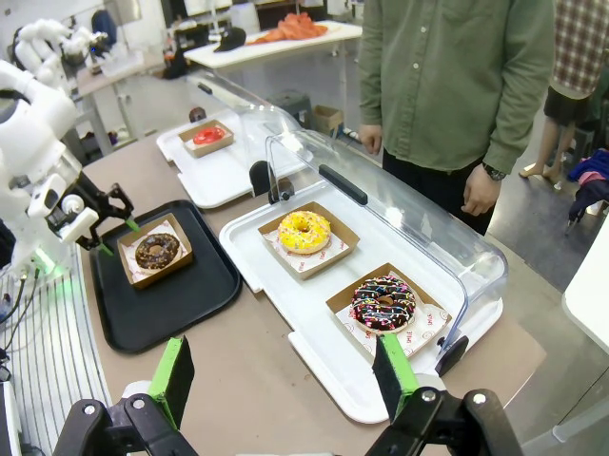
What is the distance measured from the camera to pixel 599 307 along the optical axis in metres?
0.45

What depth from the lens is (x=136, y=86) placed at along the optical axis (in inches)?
139.31

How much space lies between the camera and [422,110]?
2.169 ft

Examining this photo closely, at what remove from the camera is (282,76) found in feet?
9.34

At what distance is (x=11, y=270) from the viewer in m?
0.72

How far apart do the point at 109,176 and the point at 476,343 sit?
1.01 m

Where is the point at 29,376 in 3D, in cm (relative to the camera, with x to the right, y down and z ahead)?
(-65.2, 33.5, 57.3)

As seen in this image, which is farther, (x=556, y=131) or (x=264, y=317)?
(x=556, y=131)

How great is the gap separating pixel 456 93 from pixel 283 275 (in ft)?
1.57

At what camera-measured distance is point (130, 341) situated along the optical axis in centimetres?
50.8

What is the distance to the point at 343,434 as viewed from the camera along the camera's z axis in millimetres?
386

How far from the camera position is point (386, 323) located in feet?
1.51

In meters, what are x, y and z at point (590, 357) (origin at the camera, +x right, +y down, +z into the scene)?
(1.216, 0.524, 1.034)

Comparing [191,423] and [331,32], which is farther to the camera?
[331,32]

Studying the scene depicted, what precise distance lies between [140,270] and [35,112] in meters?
0.35

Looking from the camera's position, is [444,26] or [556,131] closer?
[444,26]

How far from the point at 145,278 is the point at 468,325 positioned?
54.2cm

